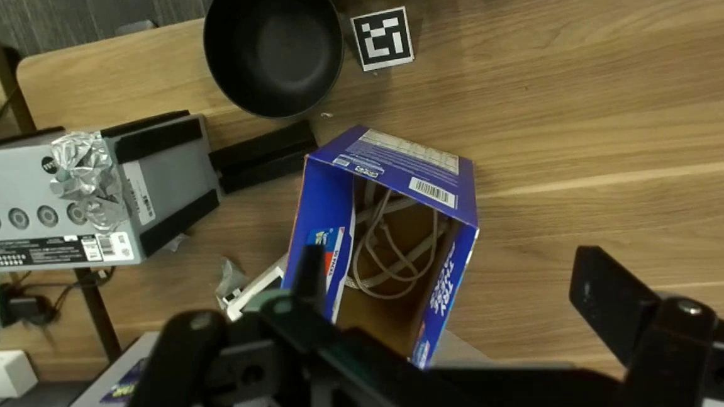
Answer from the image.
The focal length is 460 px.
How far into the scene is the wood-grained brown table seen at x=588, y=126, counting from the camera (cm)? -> Around 57.2 cm.
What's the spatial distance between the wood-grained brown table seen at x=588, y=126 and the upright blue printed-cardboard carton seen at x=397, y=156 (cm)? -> They're about 25.6 cm apart.
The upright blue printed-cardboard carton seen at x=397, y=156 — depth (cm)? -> It's 50.6 cm away.
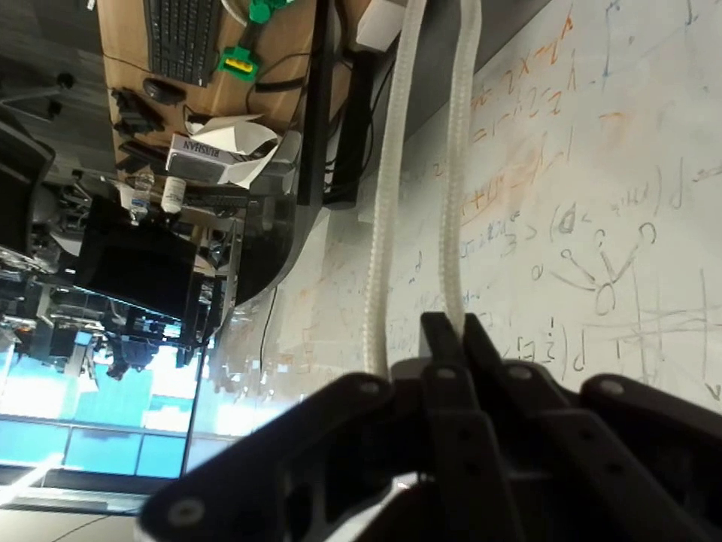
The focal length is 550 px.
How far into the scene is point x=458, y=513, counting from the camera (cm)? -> Around 7.6 cm.
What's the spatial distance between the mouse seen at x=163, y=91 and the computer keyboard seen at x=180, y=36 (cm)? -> They're about 28.0 cm apart.
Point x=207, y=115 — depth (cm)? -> It's 164.7 cm away.
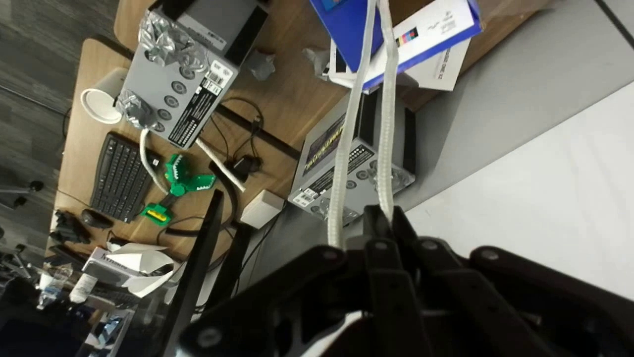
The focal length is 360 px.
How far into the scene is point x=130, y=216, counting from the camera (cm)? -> Around 130.7 cm.
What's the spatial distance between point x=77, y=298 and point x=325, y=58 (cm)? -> They're about 184.0 cm apart.
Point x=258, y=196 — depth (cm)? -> It's 111.4 cm away.
